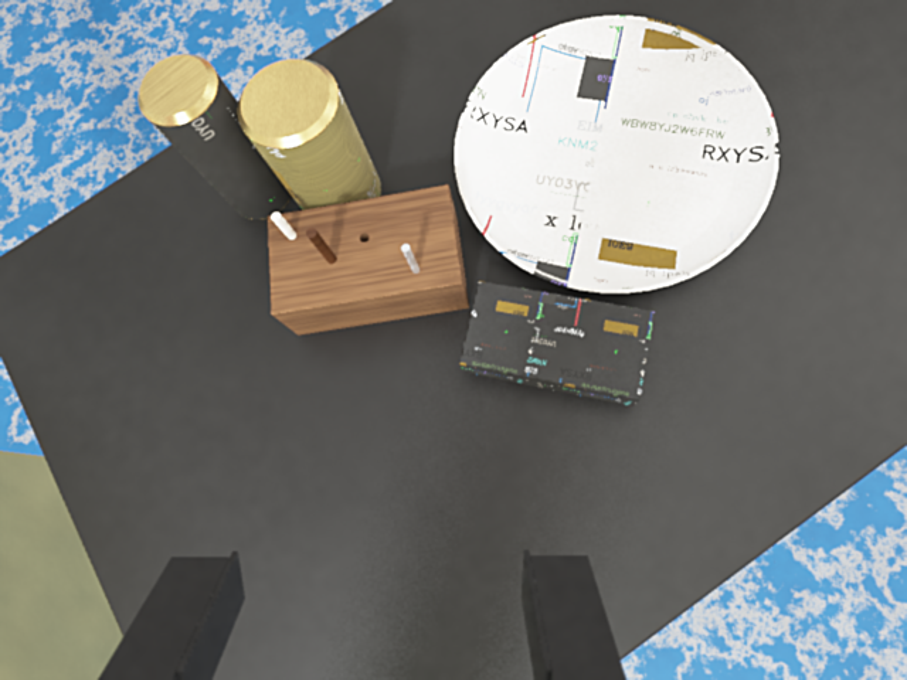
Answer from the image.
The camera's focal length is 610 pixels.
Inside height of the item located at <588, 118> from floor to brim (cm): 1.5
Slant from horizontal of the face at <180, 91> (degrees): 0
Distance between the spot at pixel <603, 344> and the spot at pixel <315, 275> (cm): 20.3
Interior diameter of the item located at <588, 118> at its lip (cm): 23.2
